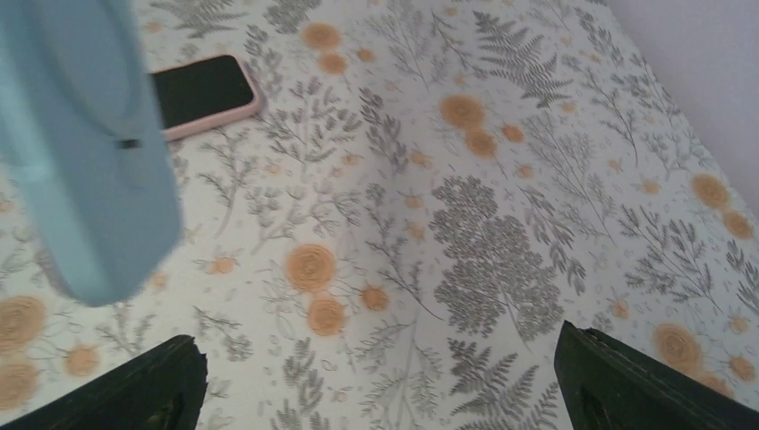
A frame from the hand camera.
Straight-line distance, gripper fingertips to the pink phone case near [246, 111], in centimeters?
That's about 31.0 centimeters.

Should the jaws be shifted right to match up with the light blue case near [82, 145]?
Nope.

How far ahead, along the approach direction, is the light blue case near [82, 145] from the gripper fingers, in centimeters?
Roughly 2.8 centimeters ahead of the tips.

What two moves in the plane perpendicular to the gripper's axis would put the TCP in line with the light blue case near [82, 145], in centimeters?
Move 8.4 centimeters left and 4.5 centimeters up.

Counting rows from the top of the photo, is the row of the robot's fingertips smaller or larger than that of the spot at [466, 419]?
The row number is smaller for the robot's fingertips.

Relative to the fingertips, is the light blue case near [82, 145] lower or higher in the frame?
The light blue case near [82, 145] is higher in the frame.

